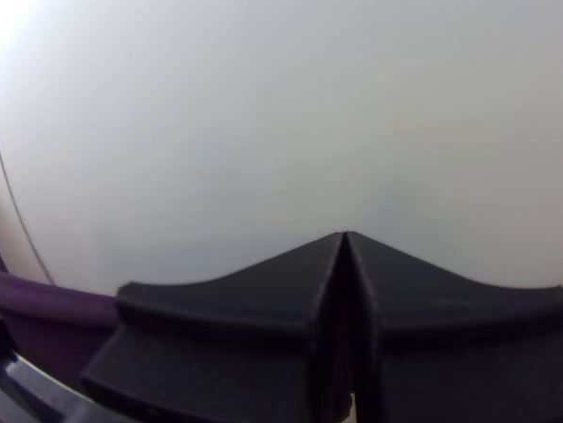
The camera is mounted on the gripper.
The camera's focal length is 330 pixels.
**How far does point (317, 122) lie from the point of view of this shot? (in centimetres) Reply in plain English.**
The camera is separated from point (317, 122) by 43.1 cm.

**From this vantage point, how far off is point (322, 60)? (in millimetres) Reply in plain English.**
Seen from the camera, point (322, 60) lies at a depth of 393 mm.

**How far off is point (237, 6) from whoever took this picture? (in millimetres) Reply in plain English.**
The estimated depth of point (237, 6) from the camera is 389 mm.

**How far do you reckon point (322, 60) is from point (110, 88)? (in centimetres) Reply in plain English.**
Measured in 3D, the distance from point (322, 60) to point (110, 88) is 38.4 cm.

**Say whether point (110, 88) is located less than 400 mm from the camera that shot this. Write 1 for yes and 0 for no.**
0

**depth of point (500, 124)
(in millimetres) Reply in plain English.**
Point (500, 124) sits 358 mm from the camera.

